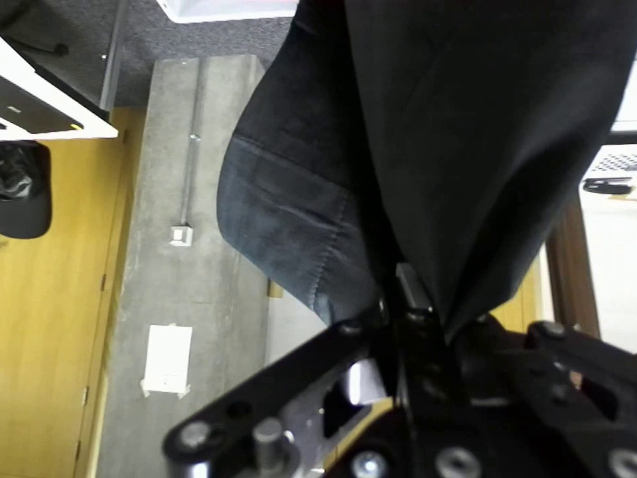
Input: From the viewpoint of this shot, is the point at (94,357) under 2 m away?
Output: no
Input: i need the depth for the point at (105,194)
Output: 2.96 m
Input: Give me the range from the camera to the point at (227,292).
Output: 2.15 m
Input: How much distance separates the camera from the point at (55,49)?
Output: 2.49 m
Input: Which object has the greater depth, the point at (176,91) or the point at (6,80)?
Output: the point at (176,91)
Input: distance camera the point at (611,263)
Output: 2.33 m
